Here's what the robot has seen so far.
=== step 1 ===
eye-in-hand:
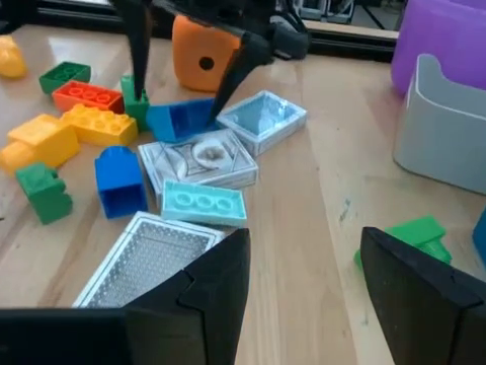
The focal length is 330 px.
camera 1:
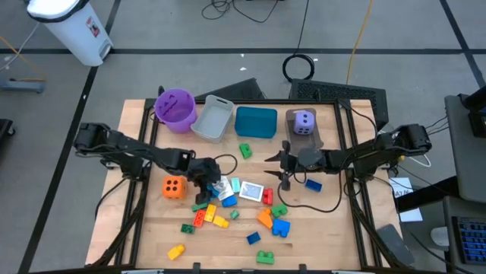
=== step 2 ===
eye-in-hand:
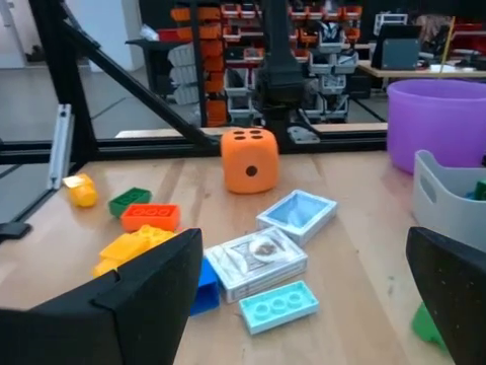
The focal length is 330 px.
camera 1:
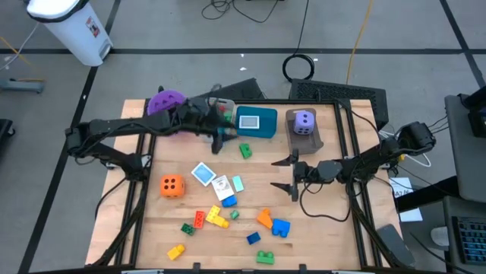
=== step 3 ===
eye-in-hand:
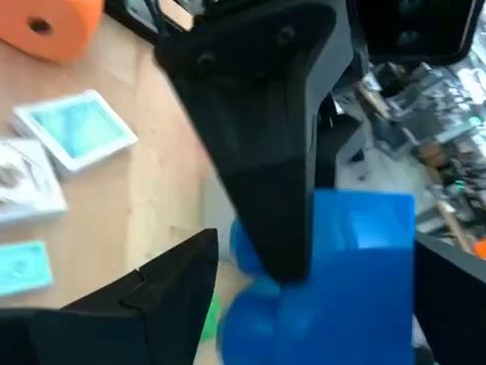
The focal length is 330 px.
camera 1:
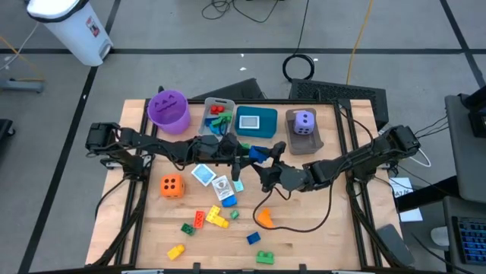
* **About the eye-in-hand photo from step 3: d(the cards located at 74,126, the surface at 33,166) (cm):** 6.1
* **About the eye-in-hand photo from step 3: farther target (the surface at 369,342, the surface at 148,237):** surface at 148,237
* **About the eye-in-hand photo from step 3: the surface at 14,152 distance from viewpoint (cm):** 26.5
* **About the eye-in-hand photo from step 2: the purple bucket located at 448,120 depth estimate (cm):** 44.6
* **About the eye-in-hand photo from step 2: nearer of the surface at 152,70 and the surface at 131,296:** surface at 131,296
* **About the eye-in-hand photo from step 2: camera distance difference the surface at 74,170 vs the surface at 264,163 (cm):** 13.2
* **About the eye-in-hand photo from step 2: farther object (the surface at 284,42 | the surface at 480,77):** surface at 480,77
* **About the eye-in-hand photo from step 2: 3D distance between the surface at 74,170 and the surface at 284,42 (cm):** 42.8
